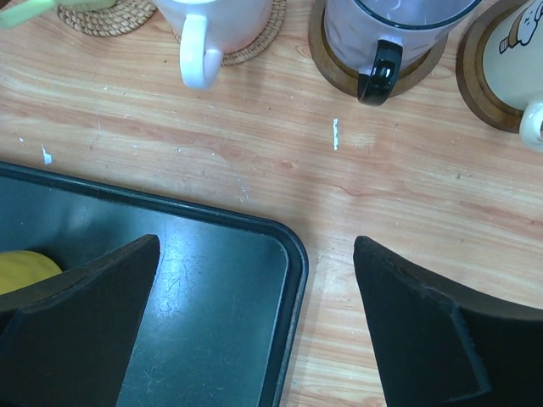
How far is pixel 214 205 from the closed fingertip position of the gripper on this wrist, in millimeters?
140

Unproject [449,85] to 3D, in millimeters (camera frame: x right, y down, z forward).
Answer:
(148, -96, 269)

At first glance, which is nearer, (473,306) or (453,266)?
(473,306)

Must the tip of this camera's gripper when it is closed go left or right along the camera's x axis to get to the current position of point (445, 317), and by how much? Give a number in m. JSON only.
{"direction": "right", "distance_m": 0.046}

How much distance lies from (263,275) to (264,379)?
0.295 feet

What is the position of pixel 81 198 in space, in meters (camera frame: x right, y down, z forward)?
(-0.165, -0.002, 0.287)

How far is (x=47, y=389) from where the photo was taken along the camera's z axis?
3.02 inches

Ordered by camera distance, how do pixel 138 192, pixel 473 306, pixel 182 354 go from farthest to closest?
pixel 182 354
pixel 138 192
pixel 473 306

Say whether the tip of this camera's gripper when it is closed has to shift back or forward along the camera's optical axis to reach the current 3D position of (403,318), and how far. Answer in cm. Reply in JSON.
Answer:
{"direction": "back", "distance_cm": 5.2}

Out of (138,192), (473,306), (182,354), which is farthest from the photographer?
(182,354)

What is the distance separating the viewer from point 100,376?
0.100 meters

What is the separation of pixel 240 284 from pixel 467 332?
0.229 meters

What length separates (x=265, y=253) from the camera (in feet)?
0.919

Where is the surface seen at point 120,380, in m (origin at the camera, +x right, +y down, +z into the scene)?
(-0.052, 0.062, 0.113)

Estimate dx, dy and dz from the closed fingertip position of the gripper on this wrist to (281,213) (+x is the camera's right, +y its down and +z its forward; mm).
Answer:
(17, -10, 131)

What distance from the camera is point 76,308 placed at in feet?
0.285

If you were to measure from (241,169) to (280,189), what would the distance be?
3.7cm

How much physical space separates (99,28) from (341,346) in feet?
1.116

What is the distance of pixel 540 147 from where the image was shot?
0.222m

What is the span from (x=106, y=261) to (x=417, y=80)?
0.256m

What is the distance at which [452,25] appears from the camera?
0.180 meters

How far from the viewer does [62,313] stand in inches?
3.18

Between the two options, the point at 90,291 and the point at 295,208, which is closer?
the point at 90,291

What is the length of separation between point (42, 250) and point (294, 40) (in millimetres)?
286

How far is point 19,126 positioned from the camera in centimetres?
28.9

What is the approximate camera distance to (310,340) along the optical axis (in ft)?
0.923

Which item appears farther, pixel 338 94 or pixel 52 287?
pixel 338 94
